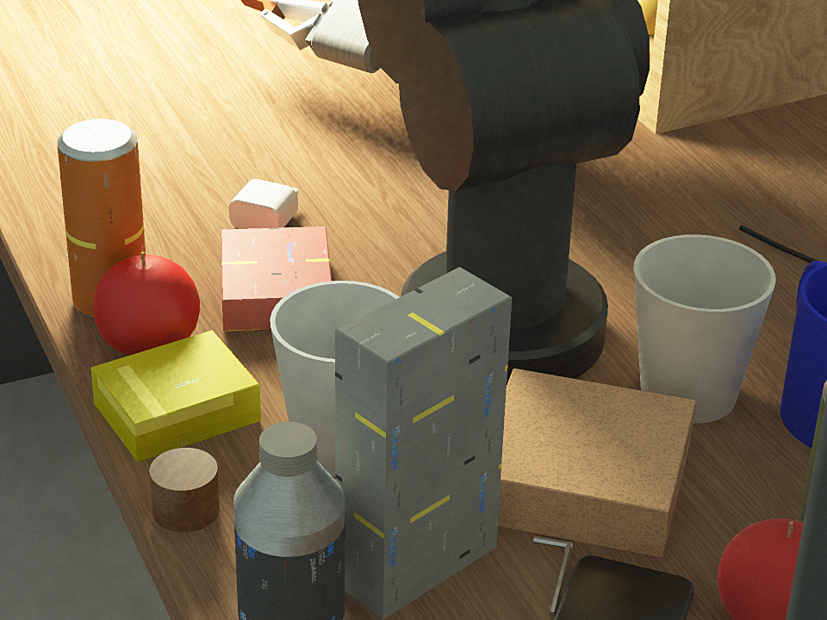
The depth of the box @ (420, 437) is 99.9 centimeters.
The depth of the can @ (99, 202) is 123.3 centimeters.
The depth of pixel (190, 324) is 123.6 centimeters.
The depth of the cylinder @ (184, 489) is 109.3 centimeters.
The depth of the hex key @ (562, 569) is 108.5 centimeters.
